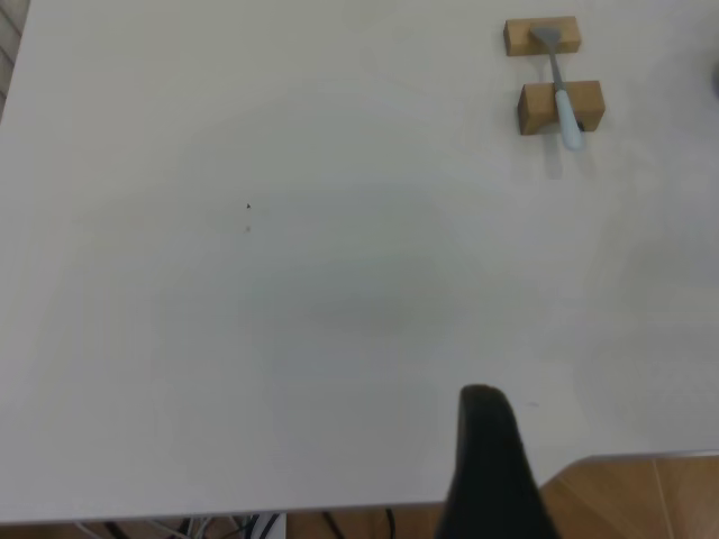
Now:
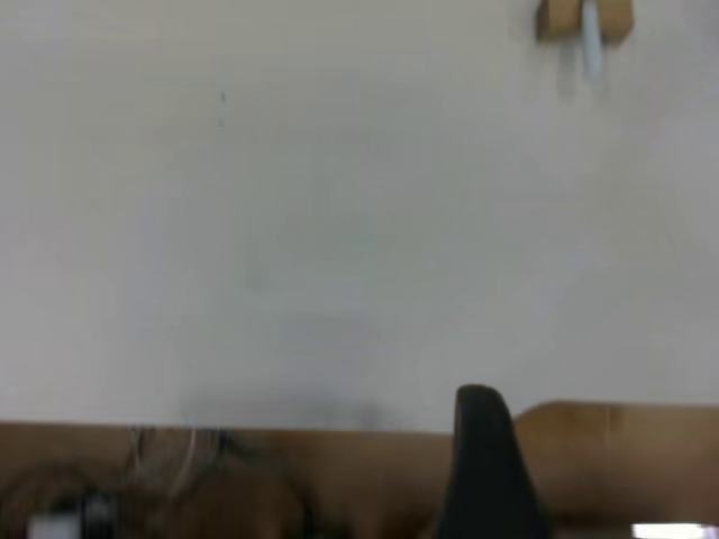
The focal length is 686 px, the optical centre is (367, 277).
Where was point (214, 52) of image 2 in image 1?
[239, 173]
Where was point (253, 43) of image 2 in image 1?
[273, 162]
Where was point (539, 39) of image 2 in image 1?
[522, 131]
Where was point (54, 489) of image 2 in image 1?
out of view
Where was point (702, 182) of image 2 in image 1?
[696, 232]
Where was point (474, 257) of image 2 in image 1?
[492, 319]
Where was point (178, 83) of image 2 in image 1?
[209, 201]
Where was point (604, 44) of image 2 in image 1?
[581, 129]
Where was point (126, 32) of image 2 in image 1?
[164, 166]
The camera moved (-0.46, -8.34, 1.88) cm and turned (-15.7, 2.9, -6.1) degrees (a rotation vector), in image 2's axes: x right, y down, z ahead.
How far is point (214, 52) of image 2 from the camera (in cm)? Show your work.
In image 1: (239, 173)
Lens distortion: small
With the camera's turn undone = (239, 173) rotated by (15.7, -2.9, 6.1) degrees = (213, -52)
Shift in y = -52 − 52 = -104 px
Pixels from centre = -52 − 277 = -329 px
Depth = (focal length × move down − pixels from centre × move ahead) ÷ shift = (686 × (-8.34) − (-329) × 1.88) ÷ (-104) = (-5721.24 − (-618.52)) ÷ (-104) = -5102.72 ÷ (-104) = 49.1 cm
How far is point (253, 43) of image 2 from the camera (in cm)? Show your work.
In image 1: (273, 162)
Lens distortion: small
With the camera's turn undone = (273, 162) rotated by (15.7, -2.9, 6.1) degrees = (252, -60)
Shift in y = -60 − 43 = -103 px
Pixels from centre = -60 − 277 = -337 px
Depth = (focal length × move down − pixels from centre × move ahead) ÷ shift = (686 × (-8.34) − (-337) × 1.88) ÷ (-103) = (-5721.24 − (-633.56)) ÷ (-103) = -5087.68 ÷ (-103) = 49.4 cm
